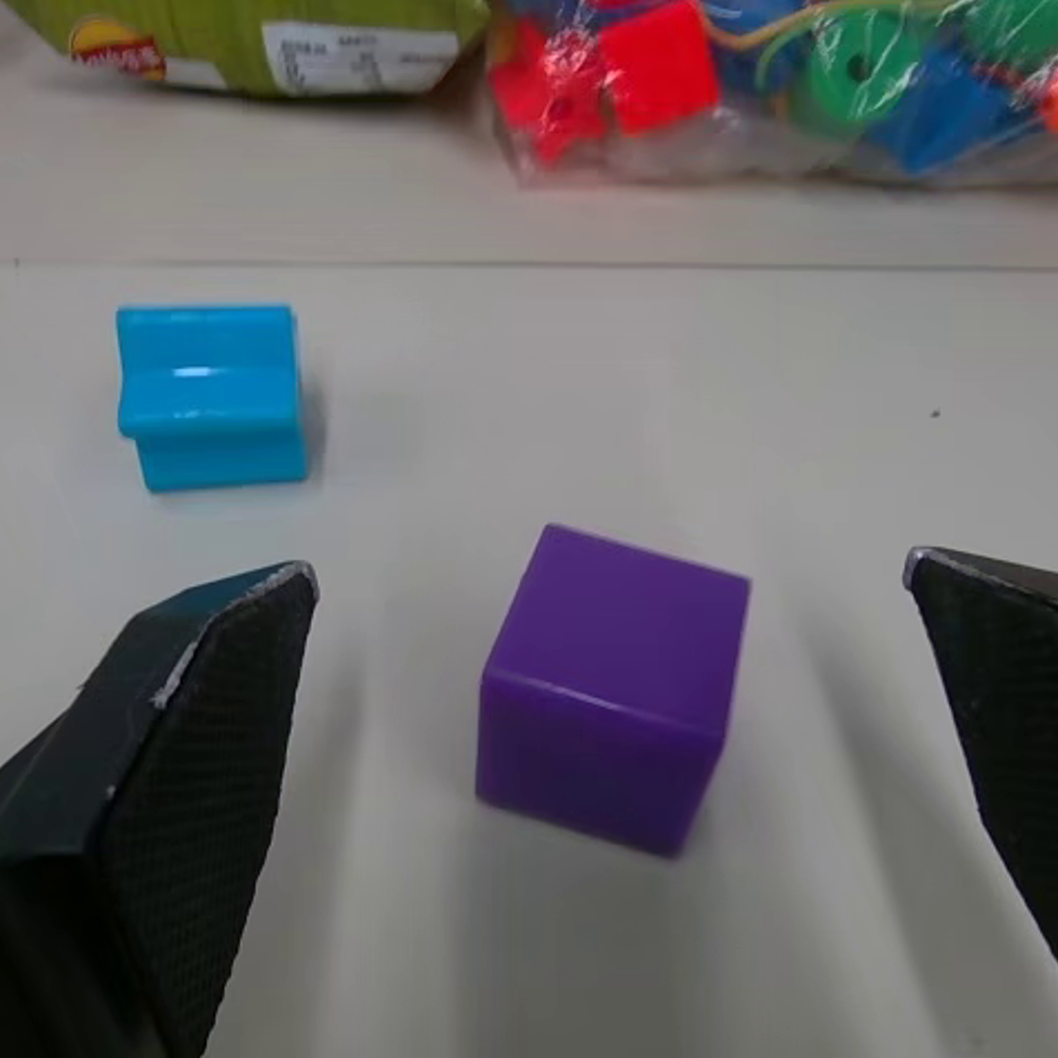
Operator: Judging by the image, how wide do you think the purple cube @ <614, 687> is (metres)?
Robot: About 0.028 m.
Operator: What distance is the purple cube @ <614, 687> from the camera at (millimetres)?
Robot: About 101 mm from the camera.
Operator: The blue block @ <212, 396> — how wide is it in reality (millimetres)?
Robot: 31 mm or so.
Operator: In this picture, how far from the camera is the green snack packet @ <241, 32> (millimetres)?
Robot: 279 mm.
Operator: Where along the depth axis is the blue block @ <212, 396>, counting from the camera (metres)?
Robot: Maybe 0.151 m.
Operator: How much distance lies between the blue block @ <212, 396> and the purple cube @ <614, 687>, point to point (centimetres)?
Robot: The distance is about 9.2 cm.
